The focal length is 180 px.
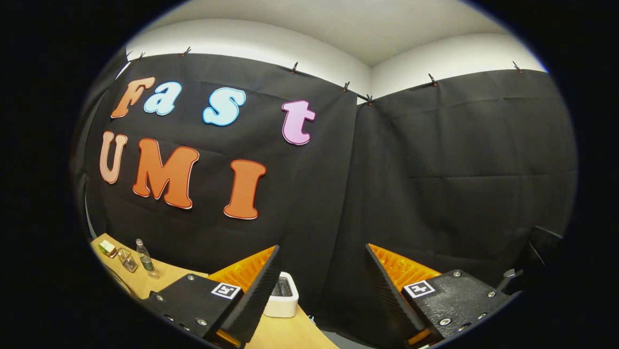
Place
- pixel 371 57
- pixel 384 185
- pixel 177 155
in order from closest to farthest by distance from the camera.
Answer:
pixel 177 155 → pixel 384 185 → pixel 371 57

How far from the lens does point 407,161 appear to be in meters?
0.67

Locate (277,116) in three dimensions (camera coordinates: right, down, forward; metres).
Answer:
(-0.146, -0.294, 0.714)

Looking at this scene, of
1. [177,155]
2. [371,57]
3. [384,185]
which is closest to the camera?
[177,155]

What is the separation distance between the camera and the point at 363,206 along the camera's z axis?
800 millimetres

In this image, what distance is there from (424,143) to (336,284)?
3.119 ft

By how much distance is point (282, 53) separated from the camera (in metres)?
1.46

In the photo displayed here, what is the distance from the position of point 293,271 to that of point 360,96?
4.041 ft

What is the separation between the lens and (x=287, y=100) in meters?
0.74

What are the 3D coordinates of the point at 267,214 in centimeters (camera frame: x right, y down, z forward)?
(-18.9, 19.8, 71.9)

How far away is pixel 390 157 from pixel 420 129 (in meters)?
0.22

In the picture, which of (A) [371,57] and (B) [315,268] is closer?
(B) [315,268]

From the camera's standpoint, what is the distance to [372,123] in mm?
875

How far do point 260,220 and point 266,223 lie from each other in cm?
2.9

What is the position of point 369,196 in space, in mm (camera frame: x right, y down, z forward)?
(291, 122, 786)

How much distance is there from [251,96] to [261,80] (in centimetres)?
13.3

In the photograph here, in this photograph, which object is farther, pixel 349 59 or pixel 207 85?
pixel 349 59

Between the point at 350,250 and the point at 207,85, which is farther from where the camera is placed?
the point at 350,250

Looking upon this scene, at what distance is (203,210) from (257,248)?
314mm

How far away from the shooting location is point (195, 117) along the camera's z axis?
1.827ft

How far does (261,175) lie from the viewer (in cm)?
69.8

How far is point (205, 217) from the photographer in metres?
0.60

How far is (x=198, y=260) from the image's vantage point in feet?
1.90
